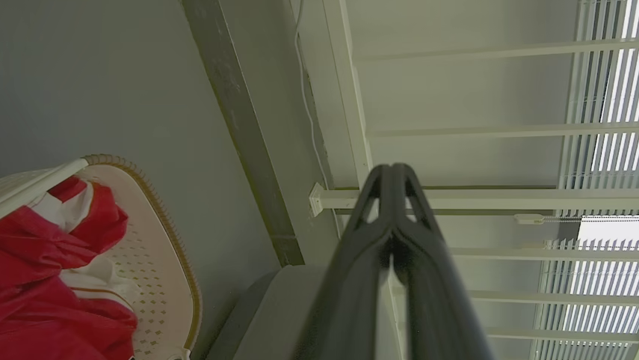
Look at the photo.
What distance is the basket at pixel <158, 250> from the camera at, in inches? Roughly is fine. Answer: The basket at pixel <158, 250> sits about 19 in away.
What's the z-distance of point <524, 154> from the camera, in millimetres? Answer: Point <524, 154> sits about 887 mm away.
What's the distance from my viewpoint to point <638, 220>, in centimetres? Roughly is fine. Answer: 85 cm from the camera.
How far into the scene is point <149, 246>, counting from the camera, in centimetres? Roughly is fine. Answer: Roughly 49 cm from the viewpoint.
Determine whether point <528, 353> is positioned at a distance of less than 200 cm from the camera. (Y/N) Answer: Y
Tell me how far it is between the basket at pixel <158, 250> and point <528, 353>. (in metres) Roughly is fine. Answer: roughly 1.32 m
